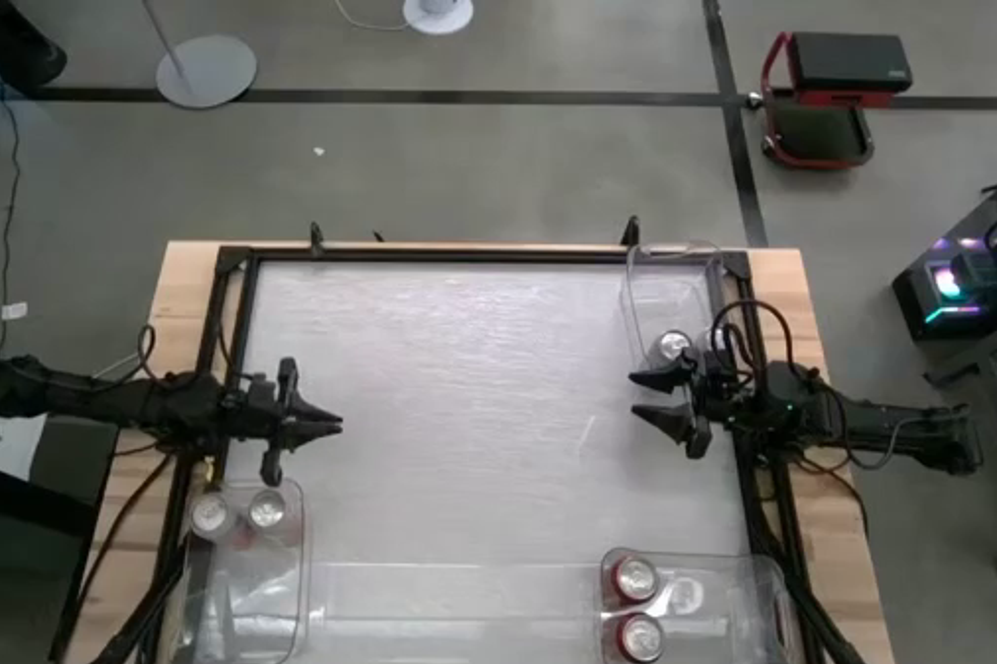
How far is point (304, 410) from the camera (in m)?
0.888
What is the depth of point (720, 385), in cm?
81.2
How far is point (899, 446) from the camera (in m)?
0.905
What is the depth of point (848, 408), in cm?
85.8
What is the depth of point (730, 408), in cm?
85.7
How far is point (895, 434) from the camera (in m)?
0.863
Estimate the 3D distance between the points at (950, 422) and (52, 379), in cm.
123.0
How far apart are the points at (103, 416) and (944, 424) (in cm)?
118.2
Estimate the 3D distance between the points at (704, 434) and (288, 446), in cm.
55.2
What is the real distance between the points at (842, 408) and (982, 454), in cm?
23.3
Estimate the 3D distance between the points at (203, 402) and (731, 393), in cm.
67.5
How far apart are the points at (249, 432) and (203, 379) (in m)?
0.106
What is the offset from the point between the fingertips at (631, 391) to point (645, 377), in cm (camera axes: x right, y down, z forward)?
2.6, -1.9, 2.1
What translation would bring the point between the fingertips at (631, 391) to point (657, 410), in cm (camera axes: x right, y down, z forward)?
2.4, 2.4, -4.2
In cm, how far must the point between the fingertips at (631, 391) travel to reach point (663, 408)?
5.6
